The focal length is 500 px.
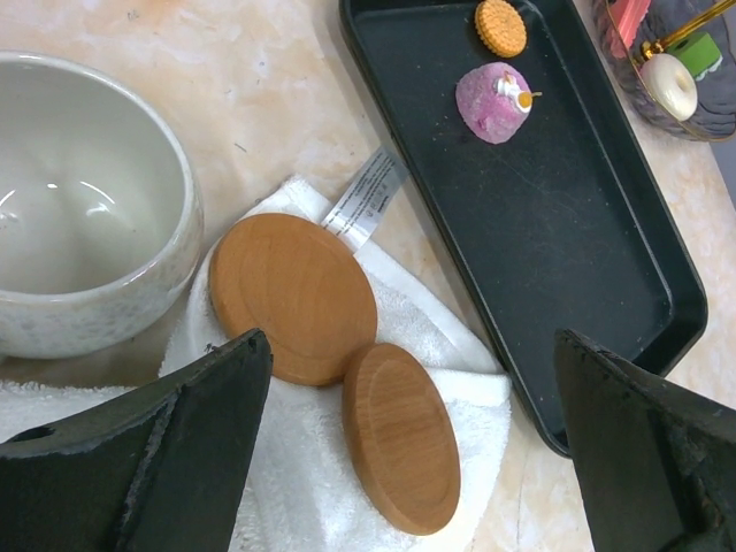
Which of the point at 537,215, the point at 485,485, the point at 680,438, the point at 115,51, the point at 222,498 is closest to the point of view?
the point at 680,438

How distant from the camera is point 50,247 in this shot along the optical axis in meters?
0.22

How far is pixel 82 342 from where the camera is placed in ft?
0.55

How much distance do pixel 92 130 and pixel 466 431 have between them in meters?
0.23

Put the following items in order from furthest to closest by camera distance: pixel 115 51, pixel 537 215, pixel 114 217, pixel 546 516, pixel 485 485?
pixel 537 215
pixel 546 516
pixel 485 485
pixel 115 51
pixel 114 217

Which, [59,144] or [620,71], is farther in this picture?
[620,71]

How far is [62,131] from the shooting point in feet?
0.66

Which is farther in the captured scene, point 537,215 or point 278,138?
point 537,215

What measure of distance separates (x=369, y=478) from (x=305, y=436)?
0.03 m

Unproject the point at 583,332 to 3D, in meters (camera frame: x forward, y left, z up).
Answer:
(0.362, -0.163, -0.043)

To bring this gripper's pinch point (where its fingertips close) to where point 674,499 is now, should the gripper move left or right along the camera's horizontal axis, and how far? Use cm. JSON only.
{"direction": "right", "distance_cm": 3.7}

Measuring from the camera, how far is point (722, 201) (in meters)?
0.51

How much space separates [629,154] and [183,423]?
0.43m

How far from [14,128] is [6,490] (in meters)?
0.18

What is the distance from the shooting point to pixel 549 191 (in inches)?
14.97

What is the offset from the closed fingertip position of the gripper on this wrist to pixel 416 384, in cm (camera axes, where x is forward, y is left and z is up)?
(11.1, -1.3, -3.8)

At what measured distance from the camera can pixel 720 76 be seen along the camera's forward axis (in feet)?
1.65

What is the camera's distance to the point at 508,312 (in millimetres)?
332

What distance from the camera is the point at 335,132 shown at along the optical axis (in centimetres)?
30.3

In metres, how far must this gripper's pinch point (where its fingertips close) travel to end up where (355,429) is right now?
0.07

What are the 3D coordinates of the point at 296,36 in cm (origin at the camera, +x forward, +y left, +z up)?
(30.5, 4.3, 14.6)

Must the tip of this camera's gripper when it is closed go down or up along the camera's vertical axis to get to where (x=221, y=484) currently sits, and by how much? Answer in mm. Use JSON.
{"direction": "down", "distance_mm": 27}

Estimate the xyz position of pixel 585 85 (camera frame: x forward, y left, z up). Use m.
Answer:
(0.421, -0.192, 0.168)

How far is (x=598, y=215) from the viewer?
0.40m

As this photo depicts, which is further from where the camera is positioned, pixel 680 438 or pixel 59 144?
pixel 59 144

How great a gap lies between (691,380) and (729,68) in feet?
1.16

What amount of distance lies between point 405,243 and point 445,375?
8.4cm
